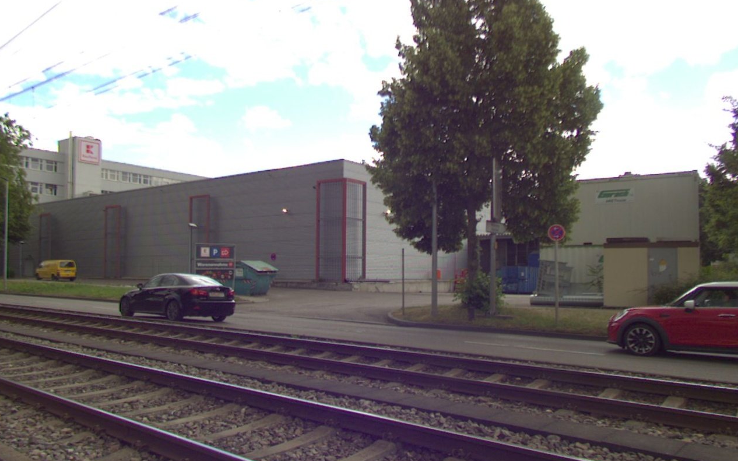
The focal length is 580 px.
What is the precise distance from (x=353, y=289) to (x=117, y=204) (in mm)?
32421

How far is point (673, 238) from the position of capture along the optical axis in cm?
2145

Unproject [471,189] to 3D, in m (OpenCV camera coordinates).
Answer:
(3.17, -1.25, 18.45)

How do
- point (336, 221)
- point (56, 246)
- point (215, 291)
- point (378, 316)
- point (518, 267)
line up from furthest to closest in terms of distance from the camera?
1. point (56, 246)
2. point (518, 267)
3. point (336, 221)
4. point (378, 316)
5. point (215, 291)

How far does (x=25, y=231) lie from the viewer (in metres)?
64.0

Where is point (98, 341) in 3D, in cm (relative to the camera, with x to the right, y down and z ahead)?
(-489, 196, 1021)

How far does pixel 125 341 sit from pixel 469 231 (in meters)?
11.7

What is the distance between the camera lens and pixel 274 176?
4735cm

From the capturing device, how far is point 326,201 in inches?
1717

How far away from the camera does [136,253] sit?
190 feet

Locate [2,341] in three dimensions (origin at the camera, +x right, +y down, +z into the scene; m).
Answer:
(-6.69, 1.97, 10.21)

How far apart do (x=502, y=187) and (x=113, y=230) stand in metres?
51.9

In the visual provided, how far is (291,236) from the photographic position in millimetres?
45788

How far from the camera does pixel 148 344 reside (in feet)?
33.9

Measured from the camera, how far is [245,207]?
161ft

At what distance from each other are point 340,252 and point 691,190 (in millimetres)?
24333

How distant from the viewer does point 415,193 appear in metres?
19.9

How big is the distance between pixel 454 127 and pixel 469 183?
1.84 m

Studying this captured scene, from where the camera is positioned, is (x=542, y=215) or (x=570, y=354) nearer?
(x=570, y=354)

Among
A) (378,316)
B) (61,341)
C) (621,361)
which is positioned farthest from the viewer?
(378,316)

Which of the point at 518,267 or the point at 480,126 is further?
the point at 518,267

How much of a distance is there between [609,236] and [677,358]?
50.5 feet
